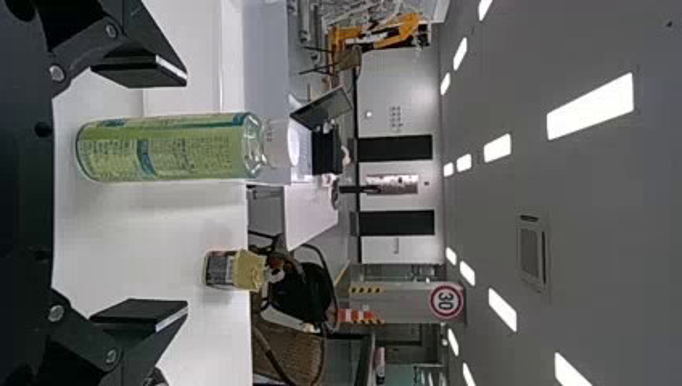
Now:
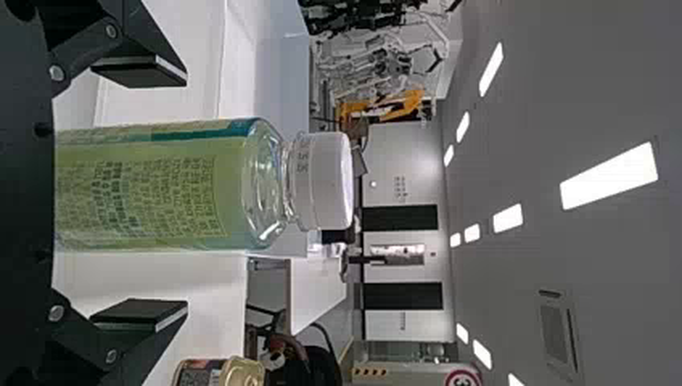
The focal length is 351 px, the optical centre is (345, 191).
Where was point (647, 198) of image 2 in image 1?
[624, 129]
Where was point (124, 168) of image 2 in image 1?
[186, 140]
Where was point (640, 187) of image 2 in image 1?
[617, 117]
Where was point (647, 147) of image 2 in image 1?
[628, 77]
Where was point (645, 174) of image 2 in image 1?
[623, 104]
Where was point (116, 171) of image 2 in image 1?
[182, 142]
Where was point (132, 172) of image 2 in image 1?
[190, 143]
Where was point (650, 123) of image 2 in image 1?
[636, 52]
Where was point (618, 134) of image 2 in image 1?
[605, 64]
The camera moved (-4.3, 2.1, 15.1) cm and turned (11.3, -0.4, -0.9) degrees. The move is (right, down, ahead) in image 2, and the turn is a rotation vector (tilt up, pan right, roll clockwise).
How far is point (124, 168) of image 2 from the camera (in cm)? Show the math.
In image 1: (186, 140)
Lens distortion: small
Corrected for the turn = (186, 140) rotated by (-11.3, 0.4, 0.9) degrees = (191, 207)
Disparity in x = 191 - 124 = 67 px
Pixels from centre = 191 - 345 = -154 px
Depth = (focal length * move right - pixels from centre * move ahead) / disparity = (351 * (-4.3) - (-154) * 15.1) / 67 = (-1509.3 - (-2325.4)) / 67 = 816.1 / 67 = 12.2 cm
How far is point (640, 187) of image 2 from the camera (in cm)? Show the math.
In image 1: (617, 117)
Lens distortion: small
Corrected for the turn = (617, 117) rotated by (-11.3, 0.4, 0.9) degrees = (616, 191)
Disparity in x = 616 - 640 = -24 px
Pixels from centre = 616 - 345 = 271 px
Depth = (focal length * move right - pixels from centre * move ahead) / disparity = (351 * (-4.3) - 271 * 15.1) / (-24) = (-1509.3 - 4092.1) / (-24) = -5601.4 / (-24) = 233.4 cm
